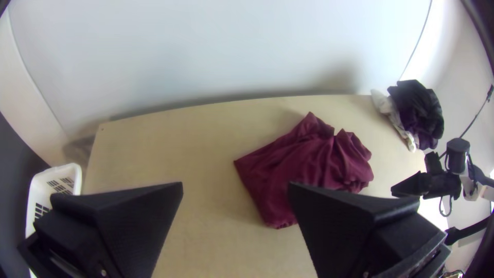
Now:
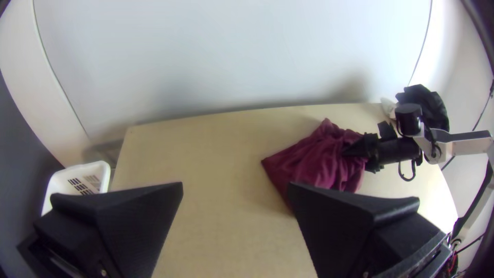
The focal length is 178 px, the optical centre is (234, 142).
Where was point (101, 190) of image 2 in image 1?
[74, 192]
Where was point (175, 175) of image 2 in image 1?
[146, 177]
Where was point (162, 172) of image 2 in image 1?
[131, 174]
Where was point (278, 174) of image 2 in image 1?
[251, 179]
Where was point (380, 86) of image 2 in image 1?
[371, 77]
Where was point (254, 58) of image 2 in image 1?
[231, 46]
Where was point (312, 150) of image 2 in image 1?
[291, 150]
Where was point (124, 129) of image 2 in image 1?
[97, 126]
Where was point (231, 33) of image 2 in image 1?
[205, 19]
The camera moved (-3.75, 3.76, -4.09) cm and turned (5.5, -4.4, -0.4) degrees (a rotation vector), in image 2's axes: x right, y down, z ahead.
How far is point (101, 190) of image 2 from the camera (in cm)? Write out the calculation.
Match in image 1: (74, 192)
Lens distortion: too large to triangulate
Estimated depth ≈ 37.0 cm
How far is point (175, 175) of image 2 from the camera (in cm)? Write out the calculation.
Match in image 1: (146, 177)
Lens distortion: too large to triangulate
Estimated depth ≈ 43.1 cm
